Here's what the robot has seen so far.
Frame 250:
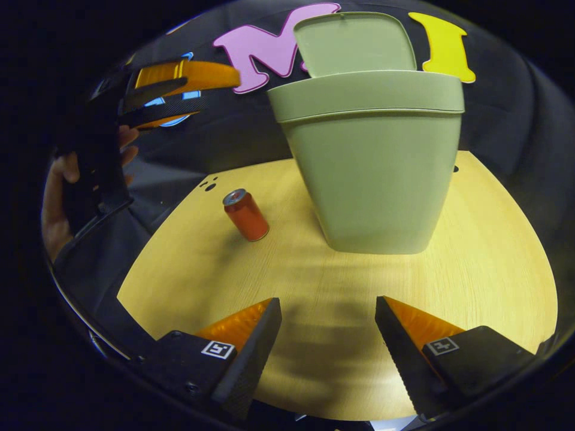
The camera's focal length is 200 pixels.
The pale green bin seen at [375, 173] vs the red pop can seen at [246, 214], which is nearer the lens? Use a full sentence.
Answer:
Comparing how far the pale green bin seen at [375, 173] and the red pop can seen at [246, 214] are from the camera, the nearer is the pale green bin.
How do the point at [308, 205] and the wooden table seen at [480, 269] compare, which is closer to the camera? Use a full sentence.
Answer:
Measured from the camera, the closer of the point at [308, 205] and the wooden table seen at [480, 269] is the wooden table seen at [480, 269].
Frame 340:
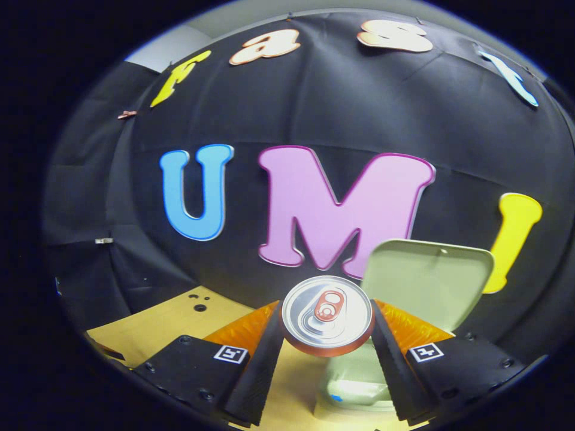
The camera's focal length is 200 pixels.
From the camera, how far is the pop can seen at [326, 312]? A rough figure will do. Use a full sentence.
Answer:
The depth of the pop can seen at [326, 312] is 4 in.
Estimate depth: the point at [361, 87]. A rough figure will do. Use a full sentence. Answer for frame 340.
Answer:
The estimated depth of the point at [361, 87] from the camera is 11 in.
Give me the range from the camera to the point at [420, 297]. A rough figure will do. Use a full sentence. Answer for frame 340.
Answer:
From where the picture was taken, the point at [420, 297] is about 7 in away.
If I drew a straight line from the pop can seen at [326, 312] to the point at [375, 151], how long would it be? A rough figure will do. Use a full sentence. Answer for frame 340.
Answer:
The real-world distance between the pop can seen at [326, 312] and the point at [375, 151] is approximately 12 in.
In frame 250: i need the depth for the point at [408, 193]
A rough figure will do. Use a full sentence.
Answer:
Looking through the camera, the point at [408, 193] is about 7 in away.
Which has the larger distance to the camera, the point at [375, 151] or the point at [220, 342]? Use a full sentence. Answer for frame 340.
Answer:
Comparing the point at [220, 342] and the point at [375, 151], the more distant object is the point at [375, 151].
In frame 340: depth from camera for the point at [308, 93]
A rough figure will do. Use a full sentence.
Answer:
From the lens, the point at [308, 93] is about 13 in away.
